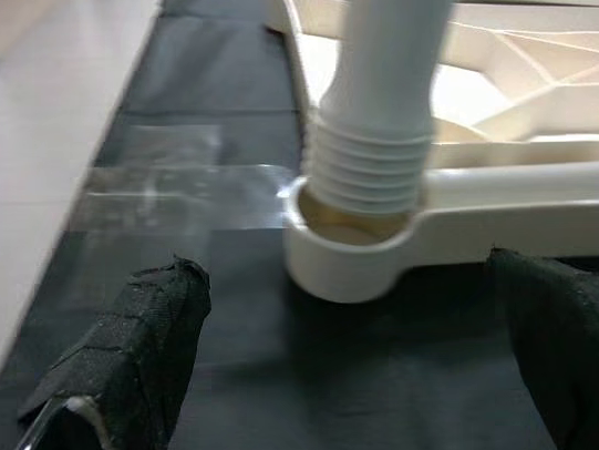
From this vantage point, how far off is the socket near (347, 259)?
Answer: The depth of the socket near (347, 259) is 0.152 metres.
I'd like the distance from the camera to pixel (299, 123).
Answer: From the viewpoint of this photo, pixel (299, 123) is 0.285 metres away.
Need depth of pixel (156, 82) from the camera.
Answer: From the lens, pixel (156, 82) is about 0.322 metres away.
